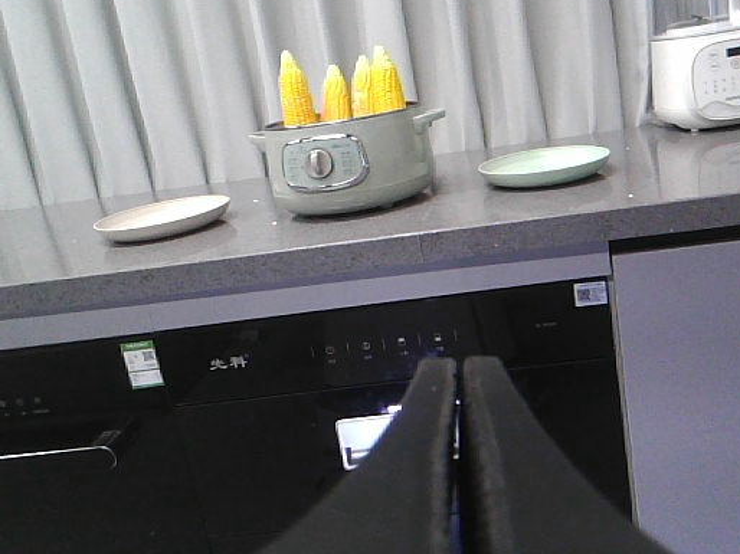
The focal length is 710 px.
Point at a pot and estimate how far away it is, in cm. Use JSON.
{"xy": [337, 167], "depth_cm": 96.6}
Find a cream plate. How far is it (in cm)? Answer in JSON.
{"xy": [123, 229], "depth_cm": 103.1}
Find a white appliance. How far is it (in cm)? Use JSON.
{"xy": [714, 53], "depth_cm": 120.7}
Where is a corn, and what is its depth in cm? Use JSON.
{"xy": [298, 111], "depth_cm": 108.1}
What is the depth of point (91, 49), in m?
1.473
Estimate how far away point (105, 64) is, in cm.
148.2
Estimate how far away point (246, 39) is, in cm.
146.7
